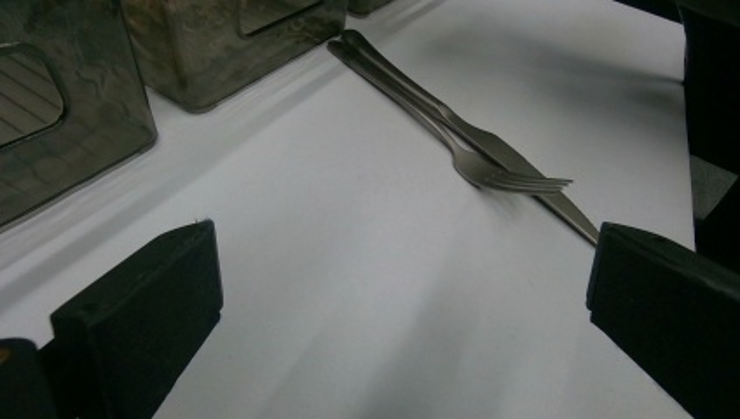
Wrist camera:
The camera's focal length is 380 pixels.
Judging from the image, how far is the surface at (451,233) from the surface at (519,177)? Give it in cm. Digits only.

5.5

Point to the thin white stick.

not in frame

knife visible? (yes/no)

yes

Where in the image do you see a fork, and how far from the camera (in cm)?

(489,166), 21.5 centimetres

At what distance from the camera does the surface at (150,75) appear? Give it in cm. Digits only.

20.3

